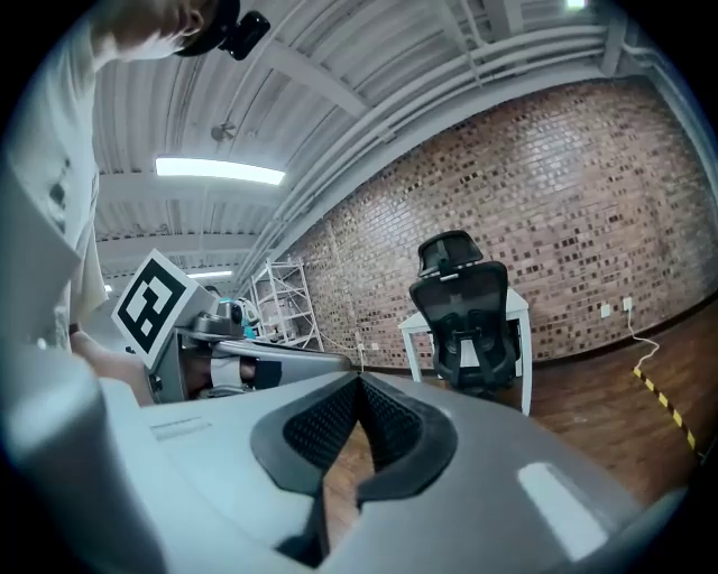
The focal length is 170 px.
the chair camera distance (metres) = 0.8
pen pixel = pen not visible
